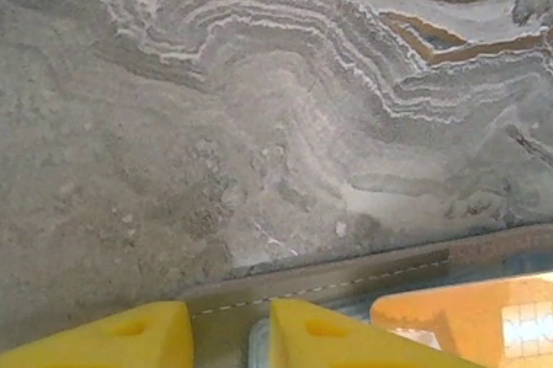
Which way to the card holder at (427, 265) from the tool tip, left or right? right
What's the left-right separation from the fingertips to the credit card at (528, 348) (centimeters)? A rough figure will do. 6 right
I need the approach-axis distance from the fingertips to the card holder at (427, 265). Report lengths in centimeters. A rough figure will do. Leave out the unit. 2
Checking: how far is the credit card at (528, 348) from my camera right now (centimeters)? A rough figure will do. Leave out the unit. 10
